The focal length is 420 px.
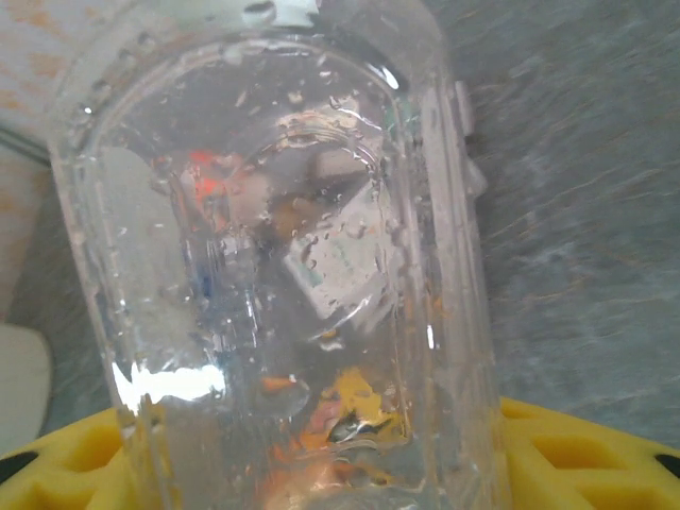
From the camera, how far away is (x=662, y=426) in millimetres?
211

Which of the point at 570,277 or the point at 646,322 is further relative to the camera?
the point at 570,277

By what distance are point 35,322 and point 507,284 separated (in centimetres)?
62.3

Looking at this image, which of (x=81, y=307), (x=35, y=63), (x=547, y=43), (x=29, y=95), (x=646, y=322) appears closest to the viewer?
(x=646, y=322)

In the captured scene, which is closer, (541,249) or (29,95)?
(541,249)

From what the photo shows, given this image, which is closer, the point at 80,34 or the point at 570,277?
the point at 570,277

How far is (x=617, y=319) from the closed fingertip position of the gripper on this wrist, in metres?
0.212

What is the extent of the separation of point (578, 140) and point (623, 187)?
4.5 centimetres

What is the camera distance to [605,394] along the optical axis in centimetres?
22.7

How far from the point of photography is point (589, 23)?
0.306 m

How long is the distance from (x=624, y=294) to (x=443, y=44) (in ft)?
0.847

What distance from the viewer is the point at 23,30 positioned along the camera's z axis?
1.817 feet

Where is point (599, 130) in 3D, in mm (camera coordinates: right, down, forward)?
(172, -81, 276)

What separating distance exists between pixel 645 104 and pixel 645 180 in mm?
54

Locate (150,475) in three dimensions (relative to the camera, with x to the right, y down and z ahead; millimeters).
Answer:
(-27, 32, 58)

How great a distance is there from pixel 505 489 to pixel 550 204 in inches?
10.03

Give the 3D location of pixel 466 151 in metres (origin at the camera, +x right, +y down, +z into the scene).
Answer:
(0.094, -0.077, 0.319)

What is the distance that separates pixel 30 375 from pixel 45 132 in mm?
481

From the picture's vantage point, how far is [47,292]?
58.6 cm

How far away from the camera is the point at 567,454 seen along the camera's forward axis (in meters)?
0.065

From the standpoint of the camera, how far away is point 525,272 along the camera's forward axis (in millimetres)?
270

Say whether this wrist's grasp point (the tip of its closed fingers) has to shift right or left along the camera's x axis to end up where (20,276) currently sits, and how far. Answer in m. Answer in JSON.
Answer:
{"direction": "left", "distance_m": 0.510}

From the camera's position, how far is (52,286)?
0.584 meters

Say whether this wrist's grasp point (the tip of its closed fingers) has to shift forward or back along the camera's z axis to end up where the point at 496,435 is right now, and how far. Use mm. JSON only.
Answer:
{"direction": "back", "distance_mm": 23}

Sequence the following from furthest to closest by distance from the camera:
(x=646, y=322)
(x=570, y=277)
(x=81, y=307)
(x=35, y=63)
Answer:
(x=35, y=63), (x=81, y=307), (x=570, y=277), (x=646, y=322)

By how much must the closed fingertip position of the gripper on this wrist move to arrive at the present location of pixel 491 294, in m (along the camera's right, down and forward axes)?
(0.098, -0.006, 0.183)

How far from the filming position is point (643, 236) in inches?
9.58
